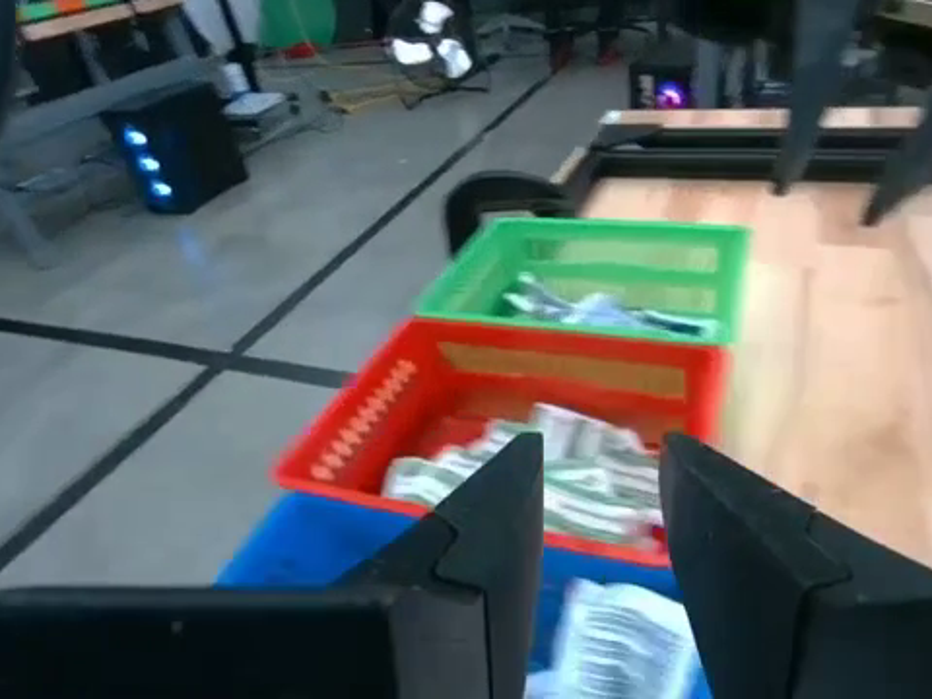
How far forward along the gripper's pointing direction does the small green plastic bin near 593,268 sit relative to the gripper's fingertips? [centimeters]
28.0 centimeters
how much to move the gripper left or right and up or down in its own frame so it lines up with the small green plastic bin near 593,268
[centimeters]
1.6 centimeters to the right / 2.5 centimeters down
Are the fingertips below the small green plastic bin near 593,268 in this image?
yes
